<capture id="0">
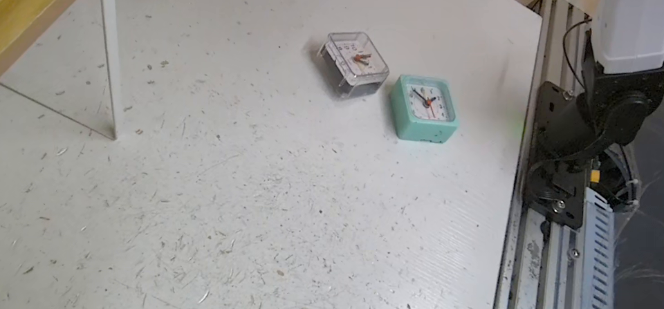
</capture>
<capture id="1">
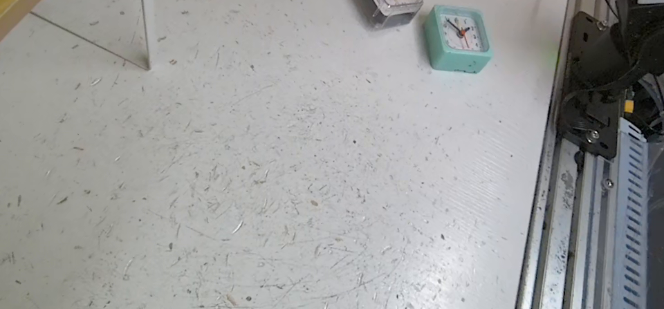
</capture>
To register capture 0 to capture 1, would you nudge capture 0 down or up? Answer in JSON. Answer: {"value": "up"}
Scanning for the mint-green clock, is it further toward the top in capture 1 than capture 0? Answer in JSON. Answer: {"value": "yes"}
